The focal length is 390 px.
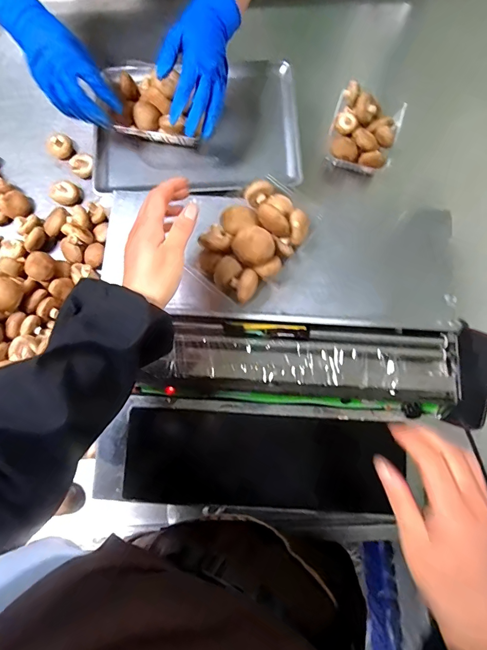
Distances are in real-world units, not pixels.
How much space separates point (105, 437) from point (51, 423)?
0.239m

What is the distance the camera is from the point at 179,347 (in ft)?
1.682

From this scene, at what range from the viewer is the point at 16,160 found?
2.486 feet

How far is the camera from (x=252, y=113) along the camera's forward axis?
25.46 inches

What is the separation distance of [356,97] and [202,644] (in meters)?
0.789

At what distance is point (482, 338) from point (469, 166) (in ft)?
1.800

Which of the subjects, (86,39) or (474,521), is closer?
(474,521)

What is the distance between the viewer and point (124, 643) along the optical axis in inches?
7.95

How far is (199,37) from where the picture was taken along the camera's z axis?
52.0cm

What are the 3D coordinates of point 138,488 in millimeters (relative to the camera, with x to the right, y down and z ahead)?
(-180, 280, 661)

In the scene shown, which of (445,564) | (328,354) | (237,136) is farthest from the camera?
(237,136)

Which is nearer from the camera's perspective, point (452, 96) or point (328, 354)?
point (328, 354)

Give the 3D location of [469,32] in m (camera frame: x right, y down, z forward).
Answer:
(0.500, -0.647, 0.853)

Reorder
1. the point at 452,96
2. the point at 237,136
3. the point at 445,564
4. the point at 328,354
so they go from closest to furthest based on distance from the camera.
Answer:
the point at 445,564 < the point at 328,354 < the point at 237,136 < the point at 452,96

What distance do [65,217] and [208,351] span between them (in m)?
0.394

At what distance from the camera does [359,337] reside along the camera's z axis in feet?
1.688

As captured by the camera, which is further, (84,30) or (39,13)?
(84,30)

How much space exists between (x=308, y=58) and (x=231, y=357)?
2.664 ft

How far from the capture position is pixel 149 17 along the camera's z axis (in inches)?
33.14

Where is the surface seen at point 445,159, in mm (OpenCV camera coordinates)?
(527, -432, 1007)

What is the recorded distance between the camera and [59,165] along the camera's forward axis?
735 millimetres

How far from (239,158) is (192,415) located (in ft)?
1.502

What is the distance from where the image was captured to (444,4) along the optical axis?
84.0cm
